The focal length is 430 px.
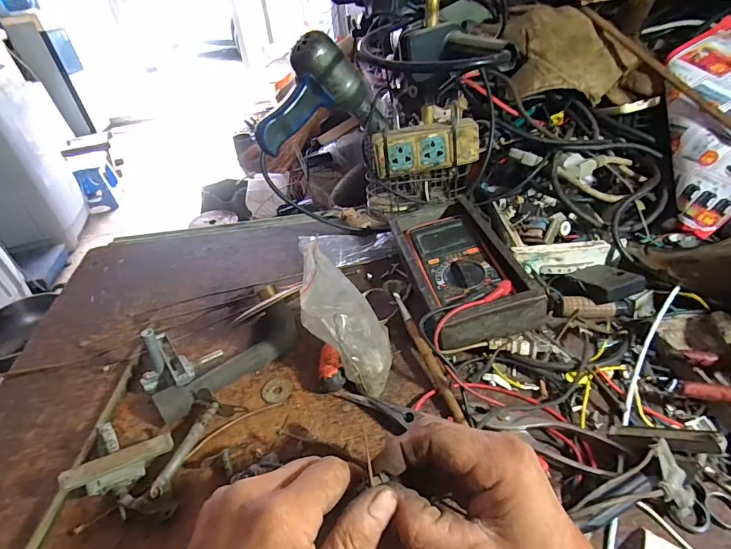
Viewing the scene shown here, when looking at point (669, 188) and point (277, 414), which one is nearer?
point (277, 414)

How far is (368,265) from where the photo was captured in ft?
1.805

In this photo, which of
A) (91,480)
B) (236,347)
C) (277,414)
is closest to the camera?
(91,480)

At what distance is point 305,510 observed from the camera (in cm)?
21.1

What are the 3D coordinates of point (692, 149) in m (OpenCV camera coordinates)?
(0.390, -0.149, 0.515)

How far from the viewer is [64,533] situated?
32.0 centimetres

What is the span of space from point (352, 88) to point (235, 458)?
43.2 cm

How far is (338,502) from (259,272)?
14.86 inches

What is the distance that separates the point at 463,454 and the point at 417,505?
3.7 cm

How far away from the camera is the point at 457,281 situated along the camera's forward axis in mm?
467

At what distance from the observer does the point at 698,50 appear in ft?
1.896

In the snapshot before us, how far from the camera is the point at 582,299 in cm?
46.3

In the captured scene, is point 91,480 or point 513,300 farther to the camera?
point 513,300

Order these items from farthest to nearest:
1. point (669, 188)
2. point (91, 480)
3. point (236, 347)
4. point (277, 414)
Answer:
point (669, 188) > point (236, 347) > point (277, 414) > point (91, 480)

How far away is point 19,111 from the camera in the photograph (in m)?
2.016

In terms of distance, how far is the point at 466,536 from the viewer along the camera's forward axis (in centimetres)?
21.9

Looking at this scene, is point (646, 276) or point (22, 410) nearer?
point (22, 410)

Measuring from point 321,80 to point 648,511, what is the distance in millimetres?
517

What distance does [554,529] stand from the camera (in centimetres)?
21.7

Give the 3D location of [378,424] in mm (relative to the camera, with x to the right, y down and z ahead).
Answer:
(11, 133, 381)

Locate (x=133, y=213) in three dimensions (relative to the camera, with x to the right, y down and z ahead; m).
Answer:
(-1.375, -0.365, 2.558)

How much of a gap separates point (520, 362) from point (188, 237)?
1.623 ft

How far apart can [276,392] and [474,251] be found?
0.264m
